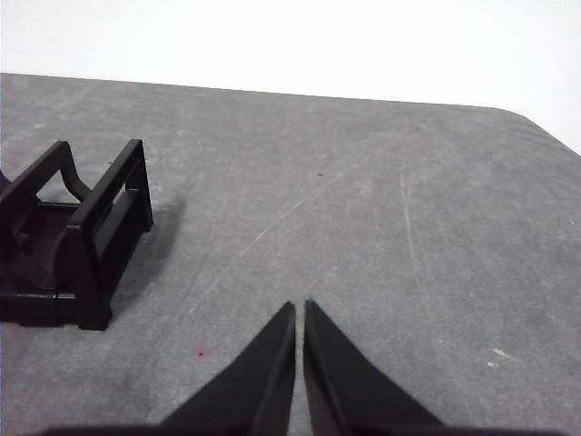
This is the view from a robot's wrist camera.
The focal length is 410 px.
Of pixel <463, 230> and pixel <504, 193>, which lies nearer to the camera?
pixel <463, 230>
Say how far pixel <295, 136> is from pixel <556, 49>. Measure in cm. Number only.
47.2
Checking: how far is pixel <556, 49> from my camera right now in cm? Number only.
66.8
